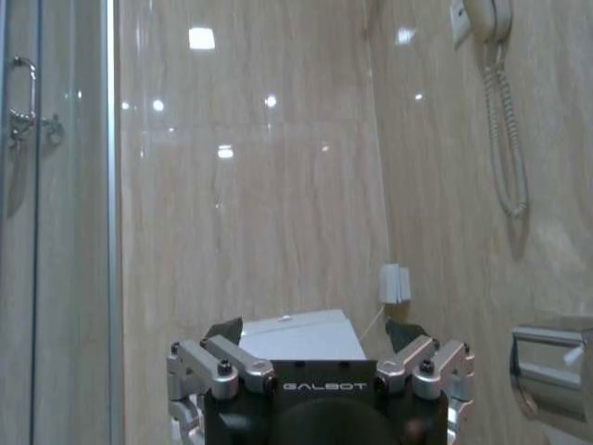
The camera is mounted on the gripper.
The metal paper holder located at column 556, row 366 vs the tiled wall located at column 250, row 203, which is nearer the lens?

the metal paper holder

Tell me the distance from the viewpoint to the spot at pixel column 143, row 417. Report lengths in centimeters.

~107.3 cm

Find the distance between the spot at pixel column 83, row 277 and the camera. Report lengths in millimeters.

~1099 mm

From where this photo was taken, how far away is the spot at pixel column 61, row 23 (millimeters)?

~1205 mm

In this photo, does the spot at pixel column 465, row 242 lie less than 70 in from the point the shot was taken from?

yes

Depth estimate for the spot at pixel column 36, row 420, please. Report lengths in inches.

~40.0 in

